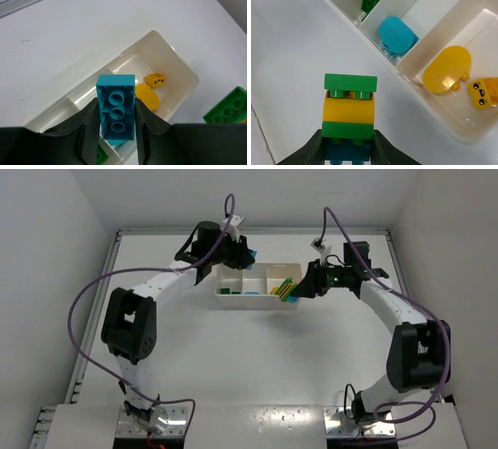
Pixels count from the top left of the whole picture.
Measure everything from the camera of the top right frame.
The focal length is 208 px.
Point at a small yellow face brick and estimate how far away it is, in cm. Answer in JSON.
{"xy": [487, 92], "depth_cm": 22.3}
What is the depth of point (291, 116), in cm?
45.3
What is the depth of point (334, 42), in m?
0.410
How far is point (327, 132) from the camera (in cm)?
12.7
